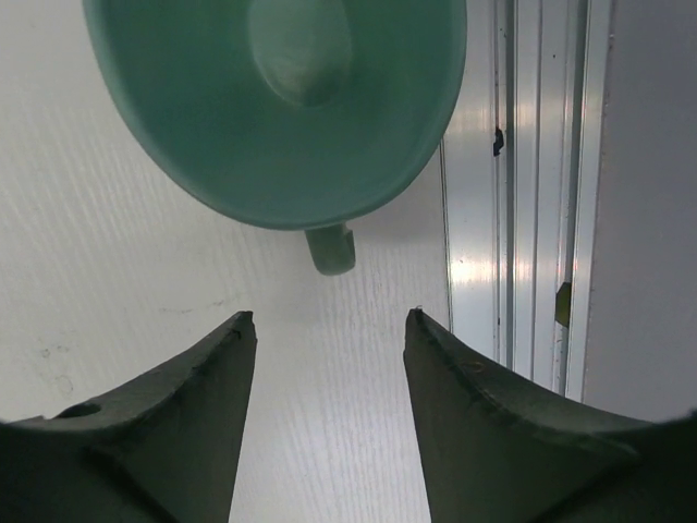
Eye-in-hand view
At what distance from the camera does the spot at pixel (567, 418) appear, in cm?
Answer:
approx. 7.0 cm
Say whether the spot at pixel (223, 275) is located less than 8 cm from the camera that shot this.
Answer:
nope
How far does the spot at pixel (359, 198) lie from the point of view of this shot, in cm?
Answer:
approx. 12.4 cm
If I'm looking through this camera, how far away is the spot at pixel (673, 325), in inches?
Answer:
approx. 7.6 in
